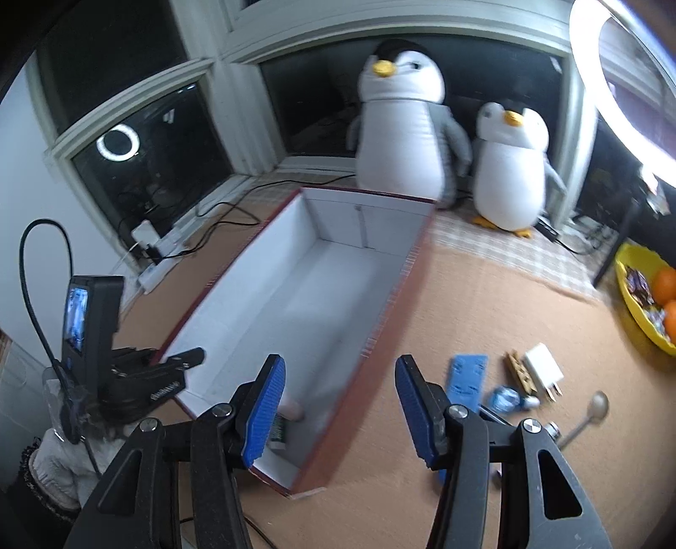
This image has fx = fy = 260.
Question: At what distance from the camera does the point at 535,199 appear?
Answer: 11.3 in

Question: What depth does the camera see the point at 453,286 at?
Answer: 12.4 in

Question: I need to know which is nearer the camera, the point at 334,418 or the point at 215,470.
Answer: the point at 215,470

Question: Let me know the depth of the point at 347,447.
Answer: 8.6 in

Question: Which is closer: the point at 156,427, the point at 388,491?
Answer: the point at 156,427

